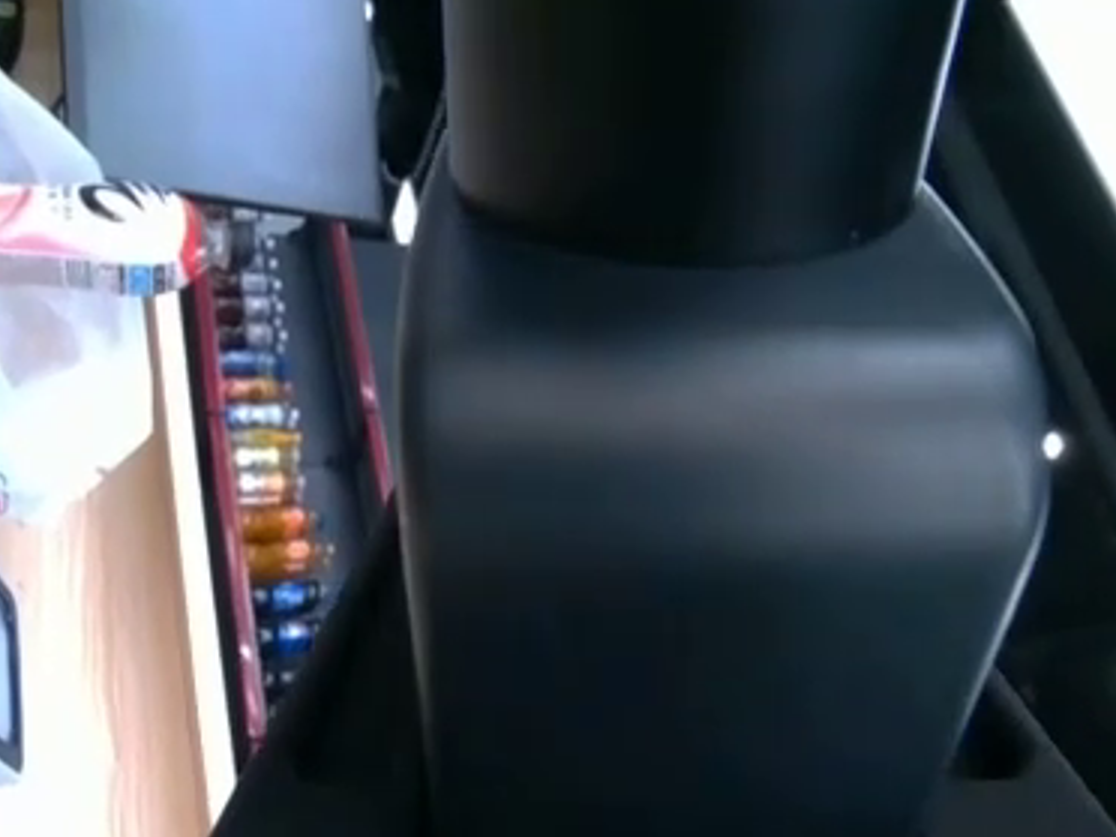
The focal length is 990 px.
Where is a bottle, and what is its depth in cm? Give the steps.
Pixel: (106, 235)
Opposite edges: (24, 284), (30, 186)
Size in pixels = sqrt((30 - 24)**2 + (284 - 186)**2) = 98 px
Real size ~ 5.6 cm
Distance from the camera = focal length * real size / size in pixels = 990 * 5.6 / 98 = 56.6 cm
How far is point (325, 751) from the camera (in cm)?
8.4
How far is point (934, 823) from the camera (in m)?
0.078
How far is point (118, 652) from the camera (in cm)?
78.4
